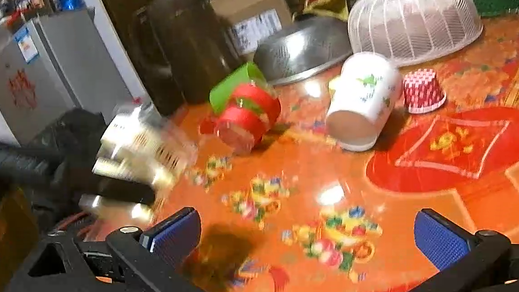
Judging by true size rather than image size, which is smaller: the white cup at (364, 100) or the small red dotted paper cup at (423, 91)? The small red dotted paper cup
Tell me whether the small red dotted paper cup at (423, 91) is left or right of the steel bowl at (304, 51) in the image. Right
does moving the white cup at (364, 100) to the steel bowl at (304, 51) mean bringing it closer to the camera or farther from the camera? Farther
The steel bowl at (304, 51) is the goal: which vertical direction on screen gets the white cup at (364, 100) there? Up
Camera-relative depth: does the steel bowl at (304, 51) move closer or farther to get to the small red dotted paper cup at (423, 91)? Closer
